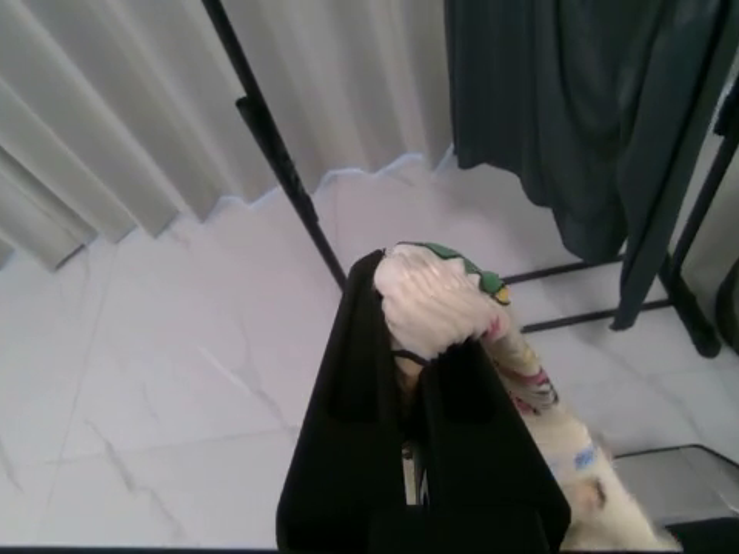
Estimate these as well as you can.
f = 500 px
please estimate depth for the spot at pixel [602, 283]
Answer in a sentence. It's 1.20 m away.
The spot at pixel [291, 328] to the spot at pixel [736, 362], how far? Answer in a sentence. It comes to 1.00 m.
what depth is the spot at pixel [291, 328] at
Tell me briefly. Around 1.33 m.
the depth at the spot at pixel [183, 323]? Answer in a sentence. Its depth is about 1.41 m.
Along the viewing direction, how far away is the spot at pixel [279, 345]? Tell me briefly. 1.31 m.
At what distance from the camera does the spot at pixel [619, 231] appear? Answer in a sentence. Its depth is about 0.82 m.
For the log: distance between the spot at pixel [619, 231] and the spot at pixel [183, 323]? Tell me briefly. Close to 1.13 m.
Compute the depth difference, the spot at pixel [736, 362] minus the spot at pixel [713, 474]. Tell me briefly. 0.31 m more distance.
